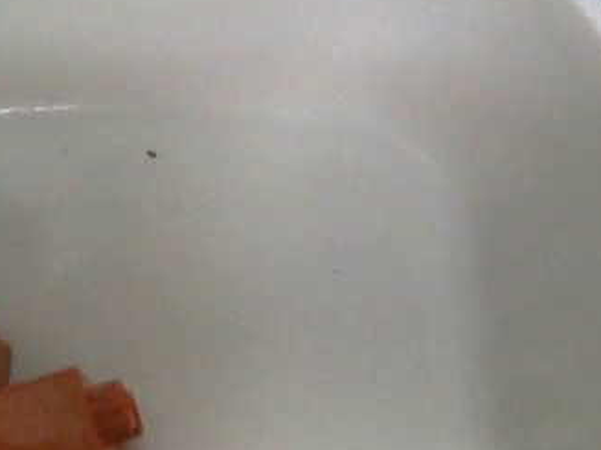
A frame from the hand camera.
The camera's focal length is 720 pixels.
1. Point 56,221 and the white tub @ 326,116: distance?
2.5 inches
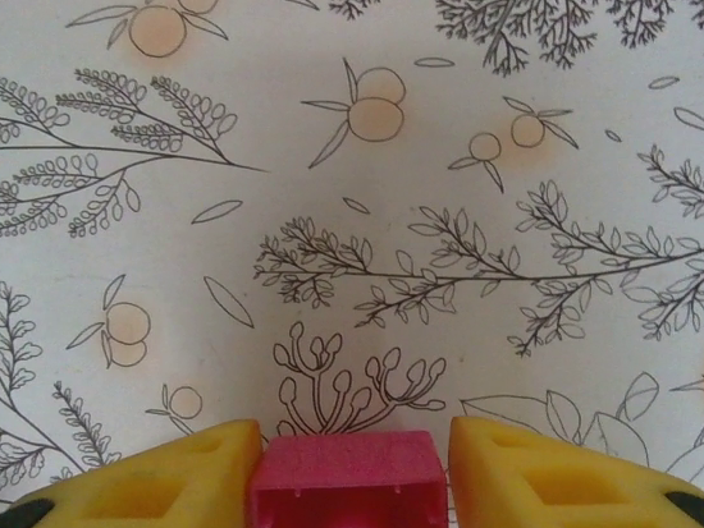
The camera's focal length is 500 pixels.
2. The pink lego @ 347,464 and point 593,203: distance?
2.7 inches
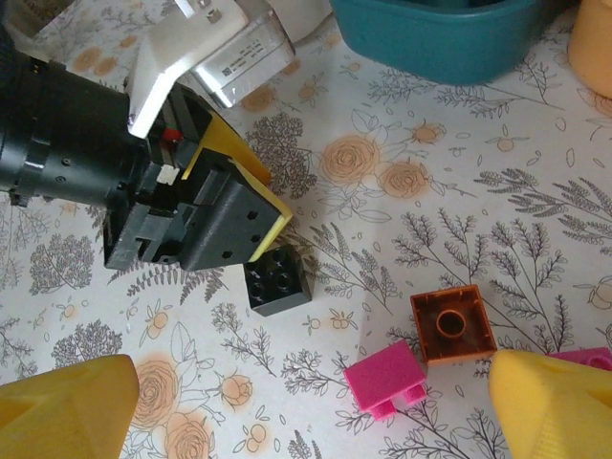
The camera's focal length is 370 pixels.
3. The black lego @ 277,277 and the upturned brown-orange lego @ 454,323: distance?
3.7 inches
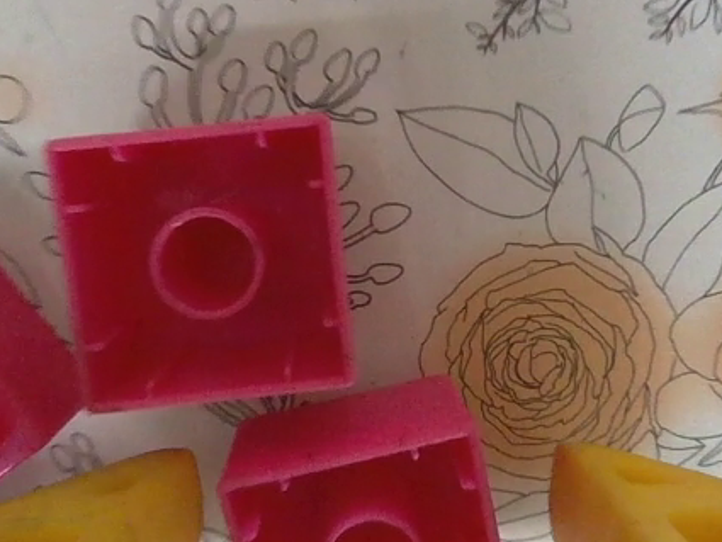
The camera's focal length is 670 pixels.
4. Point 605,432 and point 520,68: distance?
2.3 inches
